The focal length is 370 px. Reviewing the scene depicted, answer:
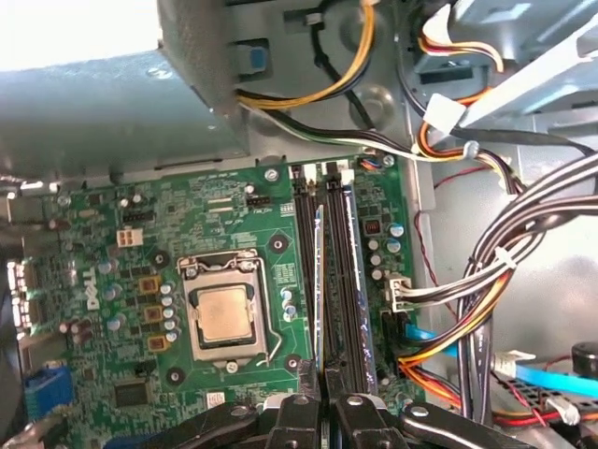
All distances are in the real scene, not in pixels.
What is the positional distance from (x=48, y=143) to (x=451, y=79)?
0.23 m

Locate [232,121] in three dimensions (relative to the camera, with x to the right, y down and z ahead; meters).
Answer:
(-0.033, -0.054, 0.186)

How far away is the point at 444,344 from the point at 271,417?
0.12 meters

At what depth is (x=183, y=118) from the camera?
0.15m

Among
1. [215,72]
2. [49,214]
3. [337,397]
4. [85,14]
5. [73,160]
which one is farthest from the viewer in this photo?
[49,214]

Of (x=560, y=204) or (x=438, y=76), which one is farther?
(x=438, y=76)

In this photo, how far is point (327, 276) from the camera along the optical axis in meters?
0.22

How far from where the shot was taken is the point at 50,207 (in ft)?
0.76

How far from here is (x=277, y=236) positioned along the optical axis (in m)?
0.23

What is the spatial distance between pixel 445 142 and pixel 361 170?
52mm

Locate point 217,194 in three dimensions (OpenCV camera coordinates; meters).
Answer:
(-0.050, -0.022, 0.232)

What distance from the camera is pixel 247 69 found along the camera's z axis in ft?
0.78

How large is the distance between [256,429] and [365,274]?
0.15 m

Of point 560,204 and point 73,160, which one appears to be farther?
point 73,160

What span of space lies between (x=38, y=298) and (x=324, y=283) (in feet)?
0.59

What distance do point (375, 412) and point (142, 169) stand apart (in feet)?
0.67

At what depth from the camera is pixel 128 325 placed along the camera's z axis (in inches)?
9.18

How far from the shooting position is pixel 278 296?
0.761ft

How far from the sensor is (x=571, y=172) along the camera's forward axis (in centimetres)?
16.1

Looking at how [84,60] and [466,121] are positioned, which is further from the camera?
[466,121]

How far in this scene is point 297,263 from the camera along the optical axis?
9.10 inches

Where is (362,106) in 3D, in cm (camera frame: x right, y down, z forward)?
(4.1, -7.9, 23.5)

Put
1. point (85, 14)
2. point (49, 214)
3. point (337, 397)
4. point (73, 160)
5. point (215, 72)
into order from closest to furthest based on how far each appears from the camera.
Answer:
point (85, 14)
point (337, 397)
point (215, 72)
point (73, 160)
point (49, 214)
